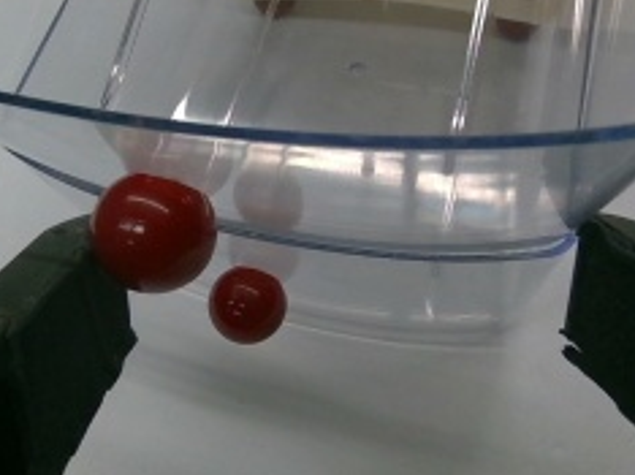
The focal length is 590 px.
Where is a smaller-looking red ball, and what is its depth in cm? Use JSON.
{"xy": [251, 302], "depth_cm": 12.8}
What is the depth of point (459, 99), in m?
0.20
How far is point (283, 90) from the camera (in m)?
0.22
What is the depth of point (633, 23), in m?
0.21
